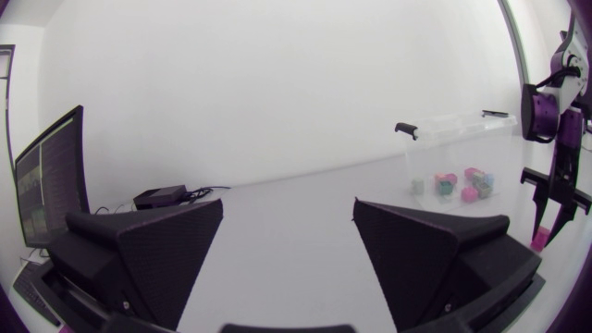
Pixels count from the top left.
1. Is the point at 343,104 farther from the camera than the point at 268,204, or is it the other way around?
[A] the point at 343,104
[B] the point at 268,204
A
2. Distance, the point at 384,110 to the point at 179,219?
[A] 57.7 centimetres
[B] 80.9 centimetres
B
3. So how far away from us is the point at 384,110 in this picture?
[A] 73.8 centimetres
[B] 50.2 centimetres
A
4. Where along the depth axis is the point at 460,195, counting from the camera?
[A] 32.1 centimetres
[B] 20.1 centimetres
[C] 51.5 centimetres
[D] 12.5 centimetres
A
